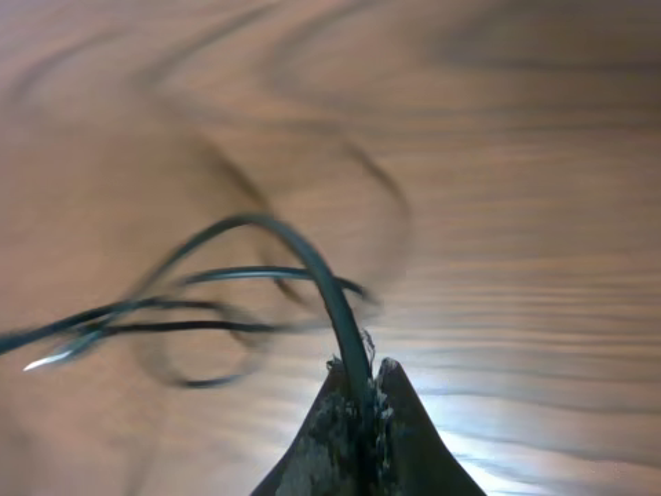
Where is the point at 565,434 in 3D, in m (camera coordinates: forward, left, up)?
(0.234, -0.127, -0.101)

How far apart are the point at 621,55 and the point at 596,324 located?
0.461 feet

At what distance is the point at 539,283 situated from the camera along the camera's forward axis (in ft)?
0.772

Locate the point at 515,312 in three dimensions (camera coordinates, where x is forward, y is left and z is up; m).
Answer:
(0.239, -0.102, -0.035)

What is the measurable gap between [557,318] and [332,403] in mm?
201

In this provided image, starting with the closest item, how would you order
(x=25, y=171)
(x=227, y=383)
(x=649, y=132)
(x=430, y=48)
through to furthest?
(x=649, y=132) < (x=430, y=48) < (x=227, y=383) < (x=25, y=171)

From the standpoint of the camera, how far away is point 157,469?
31.1 centimetres

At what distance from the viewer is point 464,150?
24.5 cm

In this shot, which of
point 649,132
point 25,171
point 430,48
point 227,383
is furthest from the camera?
point 25,171

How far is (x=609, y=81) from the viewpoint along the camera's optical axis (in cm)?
22.2

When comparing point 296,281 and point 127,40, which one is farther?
point 127,40

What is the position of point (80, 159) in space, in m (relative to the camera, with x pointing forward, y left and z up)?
(0.322, 0.174, 0.062)

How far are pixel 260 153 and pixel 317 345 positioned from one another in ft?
0.404

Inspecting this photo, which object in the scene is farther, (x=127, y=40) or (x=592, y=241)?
(x=127, y=40)

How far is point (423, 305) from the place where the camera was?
25.4 centimetres

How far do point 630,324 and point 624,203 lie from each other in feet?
0.208

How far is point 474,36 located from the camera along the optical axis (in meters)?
0.241

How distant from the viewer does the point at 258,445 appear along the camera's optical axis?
28.8 centimetres

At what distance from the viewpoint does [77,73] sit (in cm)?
32.0

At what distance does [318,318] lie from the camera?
27.3 centimetres

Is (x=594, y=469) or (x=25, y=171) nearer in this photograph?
(x=594, y=469)

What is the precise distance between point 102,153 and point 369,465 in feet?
1.031

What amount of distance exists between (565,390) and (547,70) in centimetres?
17.2
